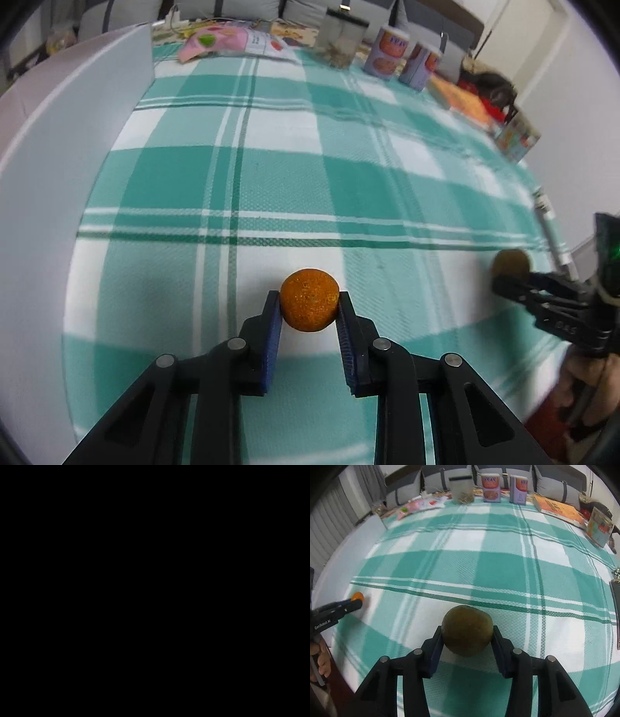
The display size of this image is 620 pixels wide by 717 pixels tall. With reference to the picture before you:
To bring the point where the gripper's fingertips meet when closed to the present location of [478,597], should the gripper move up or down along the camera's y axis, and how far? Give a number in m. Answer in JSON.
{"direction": "up", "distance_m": 0.037}

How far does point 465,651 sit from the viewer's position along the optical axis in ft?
0.31

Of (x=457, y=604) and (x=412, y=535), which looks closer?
(x=457, y=604)

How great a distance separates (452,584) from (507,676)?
13.5 cm

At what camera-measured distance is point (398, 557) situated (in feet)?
0.74

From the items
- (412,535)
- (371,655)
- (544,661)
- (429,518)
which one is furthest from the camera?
(429,518)

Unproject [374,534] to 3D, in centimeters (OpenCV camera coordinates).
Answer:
(-34.5, -23.8, 29.6)

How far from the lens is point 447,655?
0.12 m

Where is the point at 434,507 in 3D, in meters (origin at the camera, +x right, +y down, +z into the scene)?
(-0.121, -0.342, 0.339)

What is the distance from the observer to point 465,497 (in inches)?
12.70

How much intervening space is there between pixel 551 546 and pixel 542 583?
109mm

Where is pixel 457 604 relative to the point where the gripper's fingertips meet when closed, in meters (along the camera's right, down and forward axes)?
(-0.013, -0.028, 0.022)

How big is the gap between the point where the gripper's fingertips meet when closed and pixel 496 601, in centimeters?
5.1

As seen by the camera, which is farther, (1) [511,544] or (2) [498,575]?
(1) [511,544]

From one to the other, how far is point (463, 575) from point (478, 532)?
0.400 feet

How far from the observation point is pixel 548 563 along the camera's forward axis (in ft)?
0.53

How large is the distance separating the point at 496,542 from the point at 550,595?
0.432 ft

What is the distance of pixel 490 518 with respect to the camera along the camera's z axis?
24.8 centimetres

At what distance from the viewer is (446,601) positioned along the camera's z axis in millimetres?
156

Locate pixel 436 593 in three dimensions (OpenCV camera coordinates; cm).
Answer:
(-4.3, -0.6, 16.4)

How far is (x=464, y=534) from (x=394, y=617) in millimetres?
205

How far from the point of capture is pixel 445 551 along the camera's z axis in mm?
205

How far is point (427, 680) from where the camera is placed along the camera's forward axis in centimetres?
11.1

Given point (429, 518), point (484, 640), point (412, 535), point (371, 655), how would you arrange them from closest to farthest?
1. point (484, 640)
2. point (371, 655)
3. point (412, 535)
4. point (429, 518)

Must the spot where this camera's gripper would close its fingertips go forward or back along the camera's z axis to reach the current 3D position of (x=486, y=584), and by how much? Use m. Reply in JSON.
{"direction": "forward", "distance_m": 0.031}

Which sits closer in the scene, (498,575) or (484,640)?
(484,640)

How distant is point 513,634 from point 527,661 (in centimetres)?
6.3
